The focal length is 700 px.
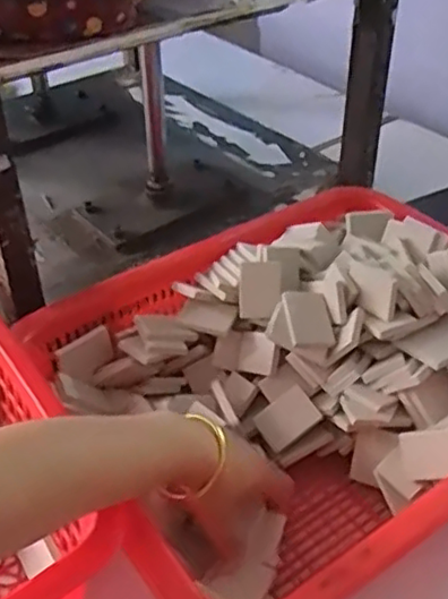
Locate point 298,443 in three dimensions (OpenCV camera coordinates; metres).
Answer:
(0.067, 0.129, 0.632)

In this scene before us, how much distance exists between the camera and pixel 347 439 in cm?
63.8

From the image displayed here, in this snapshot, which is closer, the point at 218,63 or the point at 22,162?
the point at 22,162

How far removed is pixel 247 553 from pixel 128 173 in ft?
1.835

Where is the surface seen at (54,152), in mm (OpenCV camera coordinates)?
(-248, -216, 1020)

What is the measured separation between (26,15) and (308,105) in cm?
86.6

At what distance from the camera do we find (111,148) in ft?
3.255

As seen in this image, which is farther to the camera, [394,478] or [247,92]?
[247,92]

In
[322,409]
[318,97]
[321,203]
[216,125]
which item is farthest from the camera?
[318,97]

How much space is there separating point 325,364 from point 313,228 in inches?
6.31

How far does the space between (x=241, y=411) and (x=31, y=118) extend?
0.640 m

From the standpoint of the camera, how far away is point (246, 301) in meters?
0.669

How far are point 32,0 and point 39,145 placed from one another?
0.509m

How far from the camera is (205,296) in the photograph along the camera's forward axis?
2.236 ft

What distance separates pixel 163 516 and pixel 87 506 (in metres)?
0.126

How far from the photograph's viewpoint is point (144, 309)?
707 mm

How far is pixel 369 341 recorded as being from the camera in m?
0.627

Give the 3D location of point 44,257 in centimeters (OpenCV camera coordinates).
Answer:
(-21.1, -4.9, 82.3)

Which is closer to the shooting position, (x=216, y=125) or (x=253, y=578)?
(x=253, y=578)

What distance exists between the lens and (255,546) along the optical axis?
56.3 centimetres

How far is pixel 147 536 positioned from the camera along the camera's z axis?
1.483 feet

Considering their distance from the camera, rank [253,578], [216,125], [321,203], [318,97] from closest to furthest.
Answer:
[253,578] → [321,203] → [216,125] → [318,97]

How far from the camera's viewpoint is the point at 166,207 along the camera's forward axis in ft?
2.858
